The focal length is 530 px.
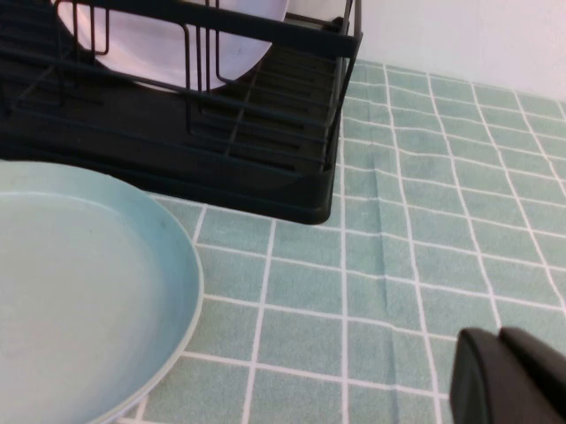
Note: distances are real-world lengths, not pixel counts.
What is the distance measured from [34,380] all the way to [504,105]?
0.54 m

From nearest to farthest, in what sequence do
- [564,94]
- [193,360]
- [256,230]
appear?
1. [193,360]
2. [256,230]
3. [564,94]

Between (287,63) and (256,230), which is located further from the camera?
(287,63)

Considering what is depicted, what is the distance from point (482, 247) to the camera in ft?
1.31

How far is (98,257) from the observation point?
315 mm

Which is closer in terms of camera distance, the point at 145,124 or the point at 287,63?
the point at 145,124

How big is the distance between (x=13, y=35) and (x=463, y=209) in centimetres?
41.1

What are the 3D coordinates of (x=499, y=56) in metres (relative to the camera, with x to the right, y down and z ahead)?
(0.254, -0.185, 0.614)

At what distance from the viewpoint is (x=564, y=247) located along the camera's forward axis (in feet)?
1.38

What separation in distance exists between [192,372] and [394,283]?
0.15 m

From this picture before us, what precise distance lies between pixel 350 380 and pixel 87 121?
27.2 cm

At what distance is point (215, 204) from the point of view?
384 mm

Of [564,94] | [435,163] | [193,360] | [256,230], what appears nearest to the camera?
[193,360]

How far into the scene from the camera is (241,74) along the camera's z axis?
1.514 feet

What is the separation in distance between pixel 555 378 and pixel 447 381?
0.23 meters

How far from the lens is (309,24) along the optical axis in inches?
24.24

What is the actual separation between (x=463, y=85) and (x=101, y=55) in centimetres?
40.4

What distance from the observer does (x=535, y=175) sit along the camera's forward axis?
49.7 centimetres

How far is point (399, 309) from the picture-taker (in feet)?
1.10

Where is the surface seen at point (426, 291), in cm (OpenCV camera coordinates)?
(9.9, 4.9, 35.3)

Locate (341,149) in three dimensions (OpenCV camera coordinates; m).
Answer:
(0.059, -0.061, 0.476)

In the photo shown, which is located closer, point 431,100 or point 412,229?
point 412,229

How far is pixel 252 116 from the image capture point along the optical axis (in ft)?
1.50
